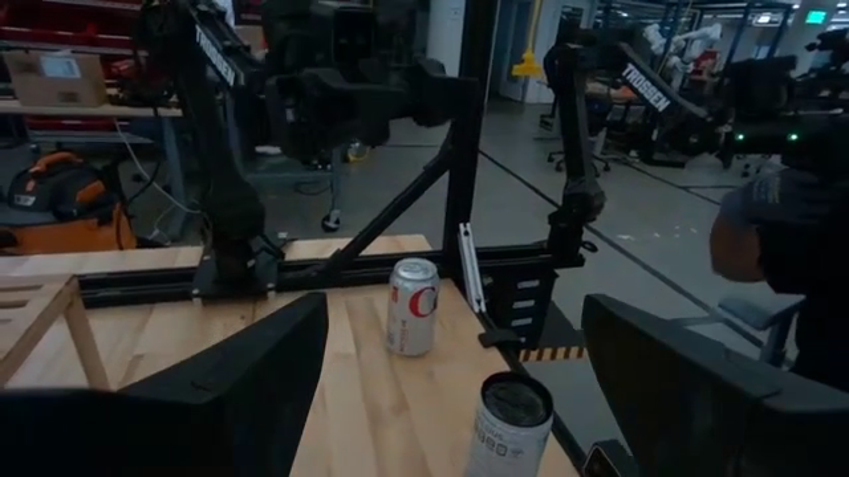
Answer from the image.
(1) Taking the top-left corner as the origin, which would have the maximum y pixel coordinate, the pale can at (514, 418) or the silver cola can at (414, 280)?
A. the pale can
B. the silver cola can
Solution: A
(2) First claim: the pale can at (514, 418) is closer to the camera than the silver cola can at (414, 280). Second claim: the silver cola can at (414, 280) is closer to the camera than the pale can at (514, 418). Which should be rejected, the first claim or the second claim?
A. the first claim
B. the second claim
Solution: B
